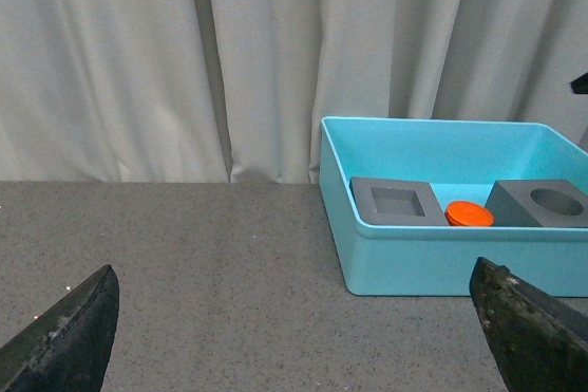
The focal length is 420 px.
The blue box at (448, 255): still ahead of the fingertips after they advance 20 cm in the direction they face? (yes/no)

yes

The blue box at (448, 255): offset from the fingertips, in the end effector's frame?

right by 18.2 cm, then down by 18.4 cm, then forward by 24.3 cm

